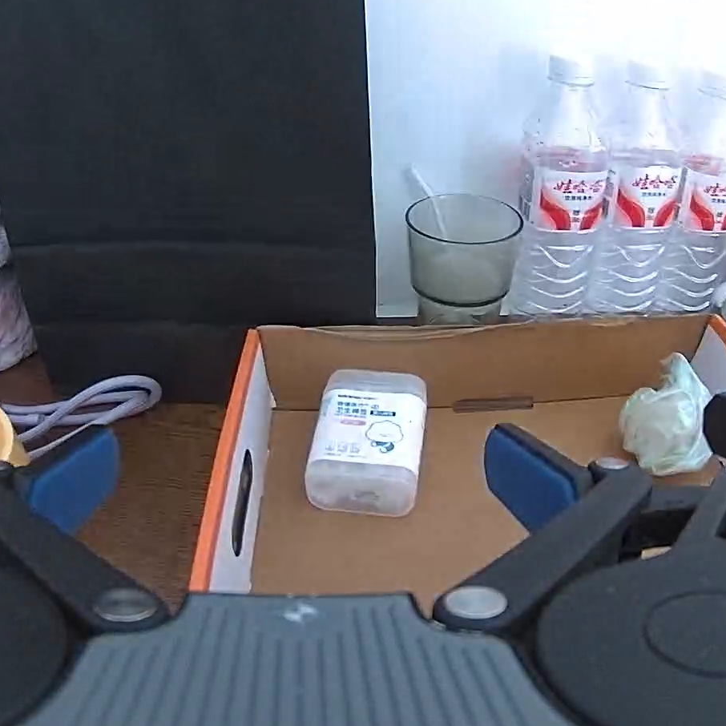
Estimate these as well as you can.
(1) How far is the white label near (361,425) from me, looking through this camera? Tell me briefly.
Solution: The camera is 13.5 in from the white label near (361,425).
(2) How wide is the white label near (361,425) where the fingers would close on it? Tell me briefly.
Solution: It measures about 2.4 in.
